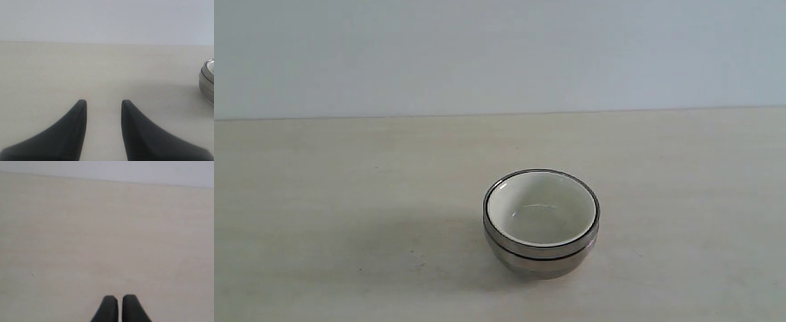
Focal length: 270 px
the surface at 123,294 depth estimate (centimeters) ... 35.4
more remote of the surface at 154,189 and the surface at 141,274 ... surface at 154,189
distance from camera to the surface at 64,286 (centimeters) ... 35.9
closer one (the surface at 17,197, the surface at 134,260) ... surface at 134,260
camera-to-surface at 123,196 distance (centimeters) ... 60.8
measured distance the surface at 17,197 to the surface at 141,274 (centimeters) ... 32.6
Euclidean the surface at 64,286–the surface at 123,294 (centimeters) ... 8.0
